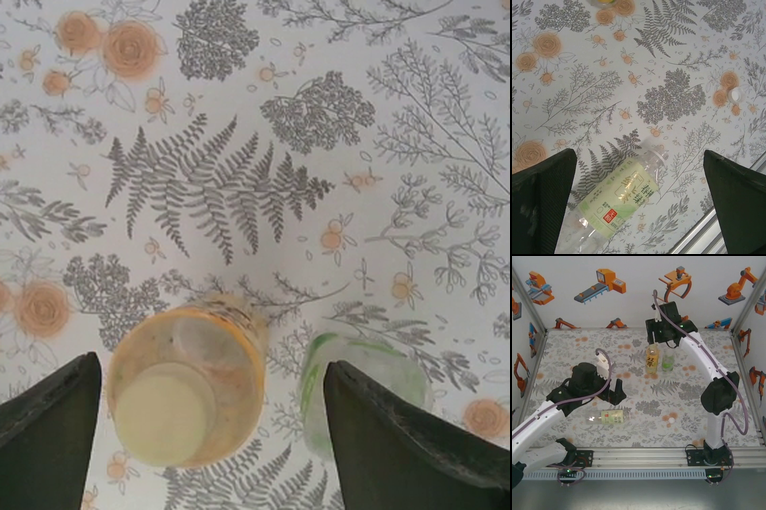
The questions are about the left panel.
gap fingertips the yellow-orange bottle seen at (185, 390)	0.02 m
